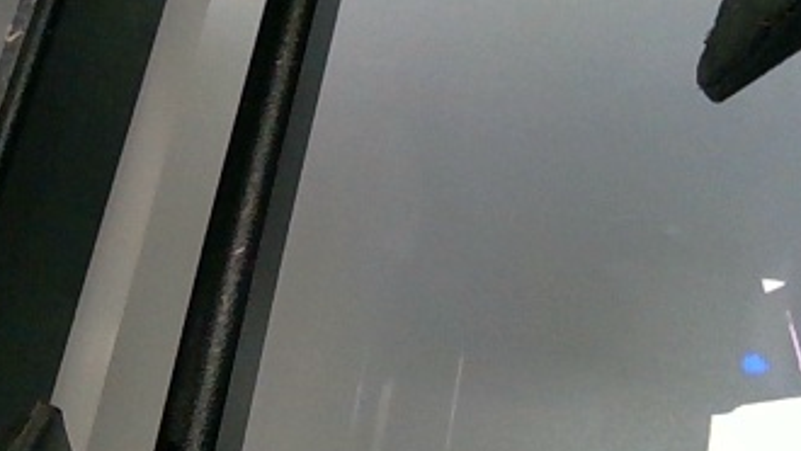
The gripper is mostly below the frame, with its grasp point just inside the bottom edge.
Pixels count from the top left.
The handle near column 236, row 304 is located 0.028 m from the end effector's fingertips.
